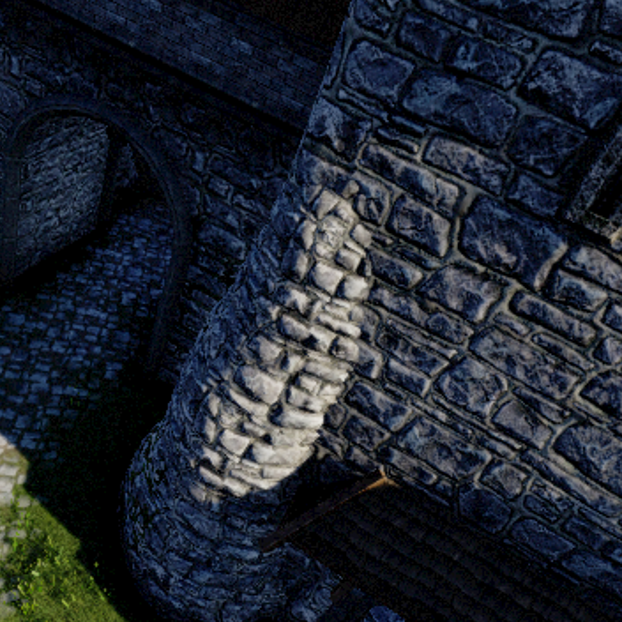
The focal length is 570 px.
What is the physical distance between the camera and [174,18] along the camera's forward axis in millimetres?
9200

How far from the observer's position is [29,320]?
15235mm

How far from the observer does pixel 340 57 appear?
597cm

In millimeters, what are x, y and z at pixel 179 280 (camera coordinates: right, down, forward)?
(-3048, -789, 13000)

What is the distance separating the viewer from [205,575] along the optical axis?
11007 millimetres

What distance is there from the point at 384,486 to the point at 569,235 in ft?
15.5

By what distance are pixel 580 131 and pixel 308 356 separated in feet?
14.6

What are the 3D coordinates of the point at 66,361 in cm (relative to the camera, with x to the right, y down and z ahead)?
(-632, 119, 1480)

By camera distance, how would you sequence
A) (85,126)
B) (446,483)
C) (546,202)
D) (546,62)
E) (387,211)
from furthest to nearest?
(85,126)
(446,483)
(387,211)
(546,202)
(546,62)

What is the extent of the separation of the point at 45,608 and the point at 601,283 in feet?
35.7

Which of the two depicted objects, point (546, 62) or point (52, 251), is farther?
point (52, 251)

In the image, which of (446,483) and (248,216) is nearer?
(446,483)

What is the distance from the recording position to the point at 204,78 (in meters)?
9.56

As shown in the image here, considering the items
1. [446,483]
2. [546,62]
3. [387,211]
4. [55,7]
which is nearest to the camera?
[546,62]

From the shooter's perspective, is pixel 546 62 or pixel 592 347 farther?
pixel 592 347

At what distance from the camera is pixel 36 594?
11.2 meters

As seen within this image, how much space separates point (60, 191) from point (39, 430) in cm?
662

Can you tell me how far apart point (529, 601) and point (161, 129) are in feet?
33.2

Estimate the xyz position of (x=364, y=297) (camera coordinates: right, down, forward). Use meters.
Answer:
(0.69, -0.23, 7.49)

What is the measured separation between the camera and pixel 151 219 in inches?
791

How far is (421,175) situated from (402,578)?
5994 millimetres

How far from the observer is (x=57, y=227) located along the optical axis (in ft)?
54.3

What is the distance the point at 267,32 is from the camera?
28.7ft
